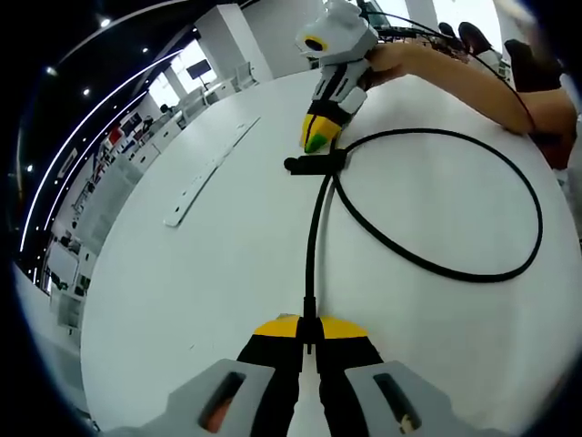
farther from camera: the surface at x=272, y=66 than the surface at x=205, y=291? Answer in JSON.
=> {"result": true}
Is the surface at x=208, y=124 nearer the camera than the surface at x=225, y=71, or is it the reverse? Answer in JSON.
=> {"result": "surface at x=208, y=124"}
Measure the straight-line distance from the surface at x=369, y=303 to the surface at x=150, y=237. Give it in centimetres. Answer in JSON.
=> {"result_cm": 35.9}
